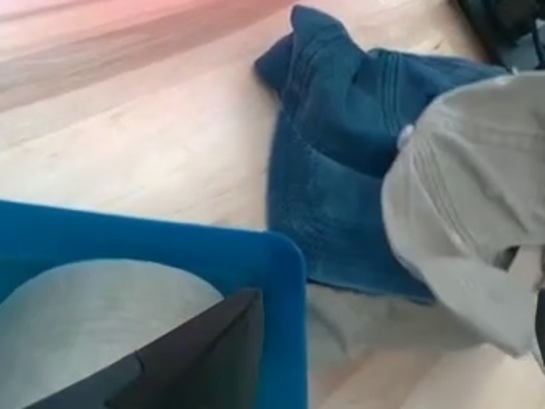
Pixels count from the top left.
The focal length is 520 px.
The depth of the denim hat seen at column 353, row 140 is 33.6 centimeters.
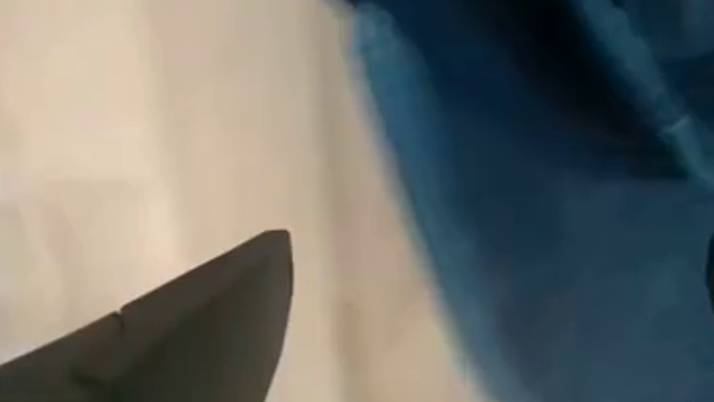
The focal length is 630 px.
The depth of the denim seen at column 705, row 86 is 12.8 centimeters.
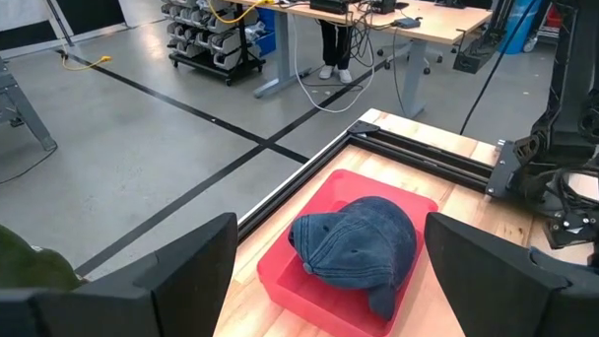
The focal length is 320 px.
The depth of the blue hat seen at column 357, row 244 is 42.3 centimeters.
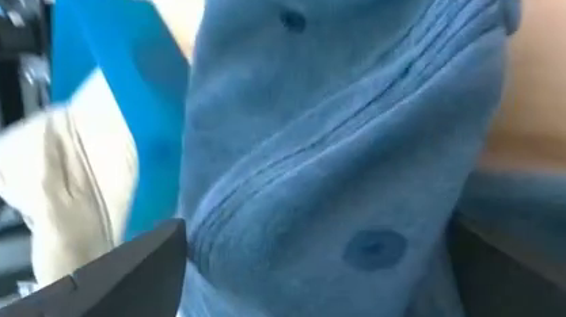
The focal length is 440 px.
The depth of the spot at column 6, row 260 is 67.1 centimeters.
